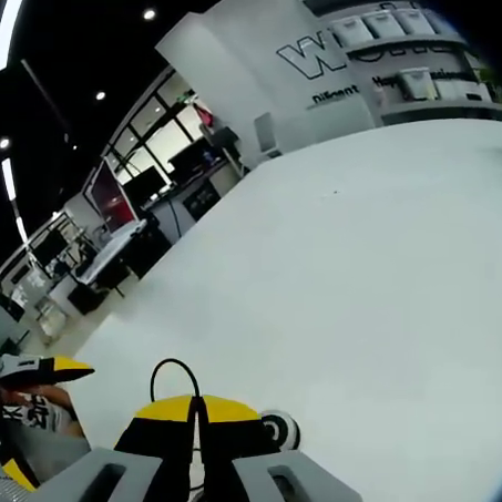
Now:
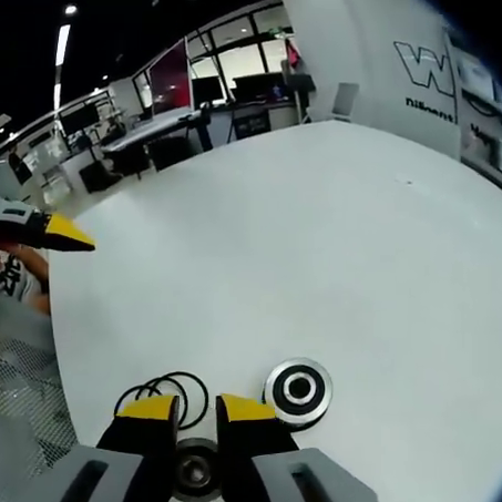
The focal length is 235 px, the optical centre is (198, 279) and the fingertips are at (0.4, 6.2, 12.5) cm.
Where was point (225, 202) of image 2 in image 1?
[193, 299]
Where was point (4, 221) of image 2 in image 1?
[21, 371]
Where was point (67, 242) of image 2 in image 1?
[74, 372]
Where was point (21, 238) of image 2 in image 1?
[39, 380]
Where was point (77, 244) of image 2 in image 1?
[82, 371]
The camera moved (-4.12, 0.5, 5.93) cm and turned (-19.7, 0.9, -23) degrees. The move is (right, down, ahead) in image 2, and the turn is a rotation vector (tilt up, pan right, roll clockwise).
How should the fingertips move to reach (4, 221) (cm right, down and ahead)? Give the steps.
Same point in image 1: (21, 371)
Lens distortion: too large to triangulate
Depth by eye ≈ 15.1 cm
Right of the camera ≈ -17.1 cm
Down from the camera ≈ -5.2 cm
From the fingertips = (right, down, depth) − fingertips = (-17.1, -5.2, 15.1) − (0.4, 6.2, 12.5) = (-17.5, -11.4, 2.6) cm
If I closed now, would that point be between the fingertips? no
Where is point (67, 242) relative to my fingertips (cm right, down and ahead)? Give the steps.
Same point in image 1: (74, 372)
Lens distortion: too large to triangulate
Depth by eye ≈ 17.7 cm
Right of the camera ≈ -11.2 cm
Down from the camera ≈ -3.2 cm
From the fingertips = (right, down, depth) − fingertips = (-11.2, -3.2, 17.7) − (0.4, 6.2, 12.5) = (-11.6, -9.4, 5.2) cm
If I closed now, would that point be between the fingertips? no
